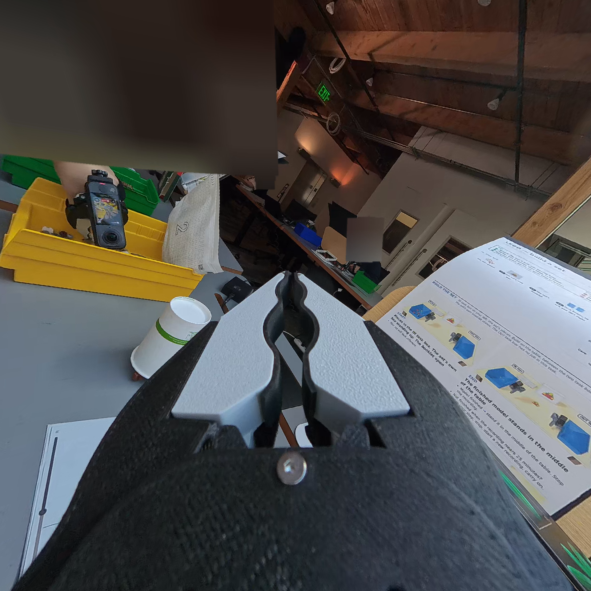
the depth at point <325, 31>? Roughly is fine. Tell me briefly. About 4.2 m from the camera.
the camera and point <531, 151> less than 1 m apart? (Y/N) N
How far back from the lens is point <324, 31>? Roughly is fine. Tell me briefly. Roughly 4.2 m from the viewpoint.
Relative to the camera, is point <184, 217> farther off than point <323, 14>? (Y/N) N
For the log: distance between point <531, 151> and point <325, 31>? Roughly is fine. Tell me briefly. approx 3.7 m
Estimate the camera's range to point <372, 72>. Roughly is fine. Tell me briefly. It's 4.3 m away.
